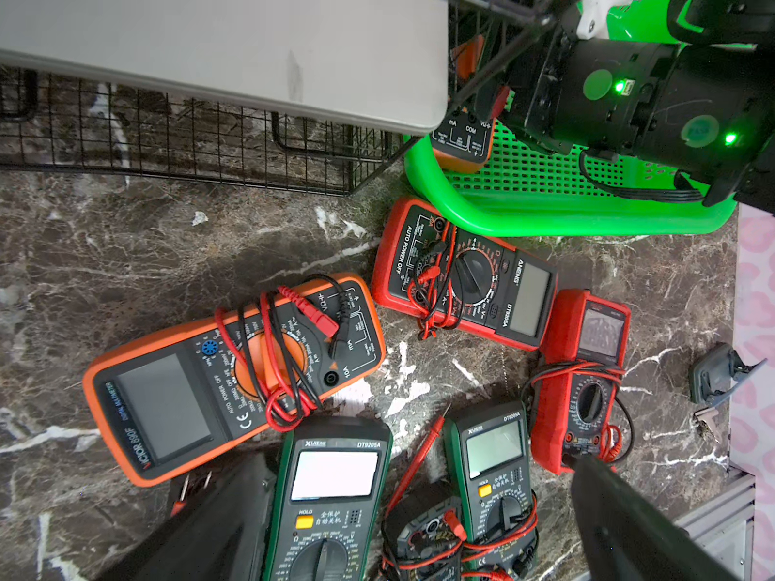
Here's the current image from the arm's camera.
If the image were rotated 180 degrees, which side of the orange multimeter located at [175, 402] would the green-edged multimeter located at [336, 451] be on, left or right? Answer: left
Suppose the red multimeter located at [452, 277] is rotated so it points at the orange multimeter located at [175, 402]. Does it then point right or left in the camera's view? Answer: left
